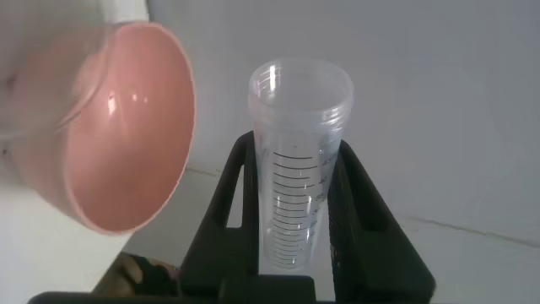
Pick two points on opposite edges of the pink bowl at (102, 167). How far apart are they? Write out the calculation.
True size: about 14.0 cm
Edges: (59, 208), (188, 62)
Size in the image = sqrt((188 - 59)^2 + (208 - 62)^2) = 195 px
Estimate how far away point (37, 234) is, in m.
0.21
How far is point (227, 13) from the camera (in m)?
0.27
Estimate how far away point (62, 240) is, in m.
0.23
